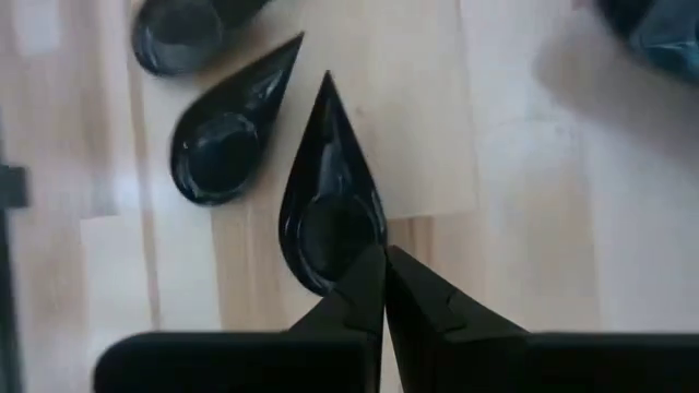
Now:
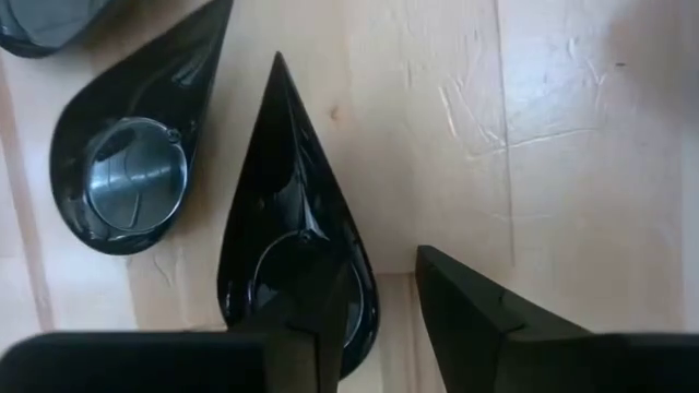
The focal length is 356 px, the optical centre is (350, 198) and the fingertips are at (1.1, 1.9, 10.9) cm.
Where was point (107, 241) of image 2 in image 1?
[201, 197]
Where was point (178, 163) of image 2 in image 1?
[254, 144]
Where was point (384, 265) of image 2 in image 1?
[392, 210]
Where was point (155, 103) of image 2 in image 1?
[243, 106]
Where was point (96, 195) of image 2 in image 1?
[196, 167]
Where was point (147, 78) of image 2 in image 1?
[243, 88]
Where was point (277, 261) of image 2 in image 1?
[320, 215]
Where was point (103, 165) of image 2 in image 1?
[204, 145]
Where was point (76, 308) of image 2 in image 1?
[174, 246]
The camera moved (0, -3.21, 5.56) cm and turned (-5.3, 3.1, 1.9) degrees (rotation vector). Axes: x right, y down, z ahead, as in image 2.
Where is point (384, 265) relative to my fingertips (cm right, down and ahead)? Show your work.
In image 1: (392, 210)
Lens distortion: small
Corrected for the turn = (392, 210) rotated by (5.3, -3.1, -1.9) degrees = (372, 176)
Shift in y = 176 - 265 = -89 px
Pixels from centre = 176 - 198 = -22 px
Depth = (focal length * move down - pixels from centre * move ahead) / shift = (356 * (-3.21) - (-22) * 5.56) / (-89) = (-1142.76 - (-122.32)) / (-89) = -1020.44 / (-89) = 11.5 cm
Right of the camera = (x - centre x) * depth / focal length = (384 - 350) * 11.5 / 356 = 1.1 cm
Down from the camera = (y - centre y) * depth / focal length = (265 - 198) * 11.5 / 356 = 2.2 cm
From the fingertips = (right, down, depth) - fingertips = (1.1, 2.2, 11.5) - (1.1, 1.9, 10.9) = (0.0, 0.3, 0.6) cm
Between the fingers? yes
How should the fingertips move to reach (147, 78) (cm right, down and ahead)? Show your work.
In image 1: (243, 88)
Lens distortion: small
Corrected for the turn = (243, 88) rotated by (5.3, -3.1, -1.9) degrees = (213, 52)
Shift in x = 213 - 147 = 66 px
Pixels from centre = 213 - 350 = -137 px
Depth = (focal length * move right - pixels from centre * move ahead) / shift = (356 * 0 - (-137) * 5.56) / 66 = (0 - (-761.72)) / 66 = 761.72 / 66 = 11.5 cm
Right of the camera = (x - centre x) * depth / focal length = (147 - 350) * 11.5 / 356 = -6.6 cm
Down from the camera = (y - centre y) * depth / focal length = (78 - 198) * 11.5 / 356 = -3.9 cm
From the fingertips = (right, down, depth) - fingertips = (-6.6, -3.9, 11.5) - (1.1, 1.9, 10.9) = (-7.7, -5.8, 0.6) cm
Between the fingers? no
